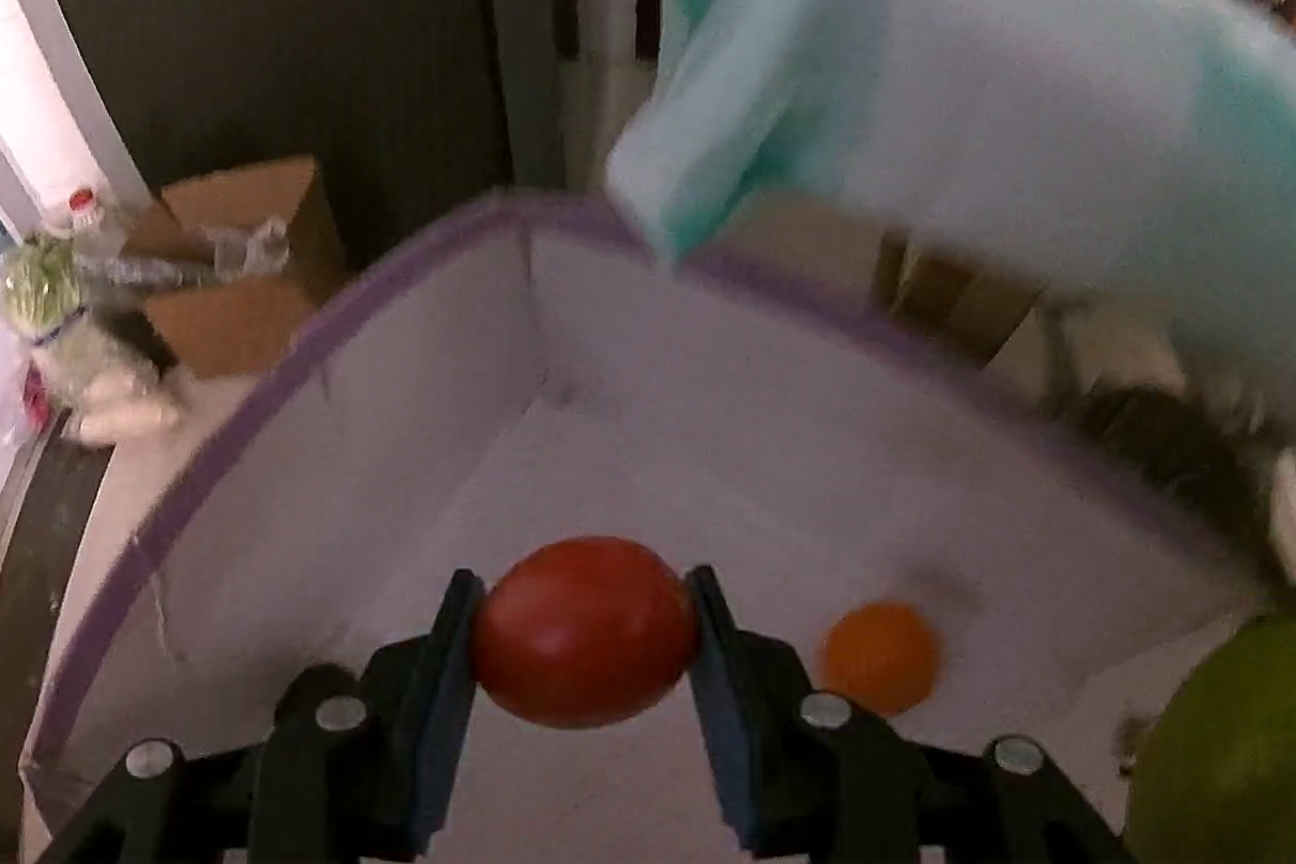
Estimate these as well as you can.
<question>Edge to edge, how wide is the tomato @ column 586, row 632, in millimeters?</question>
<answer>Approx. 35 millimeters.</answer>
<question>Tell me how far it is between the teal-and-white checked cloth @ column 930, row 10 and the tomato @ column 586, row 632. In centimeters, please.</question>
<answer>Approx. 11.3 centimeters.</answer>
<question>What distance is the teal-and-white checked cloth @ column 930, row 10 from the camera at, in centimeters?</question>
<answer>Approx. 8.0 centimeters.</answer>
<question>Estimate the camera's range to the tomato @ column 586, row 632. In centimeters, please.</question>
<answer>Approx. 9.5 centimeters.</answer>
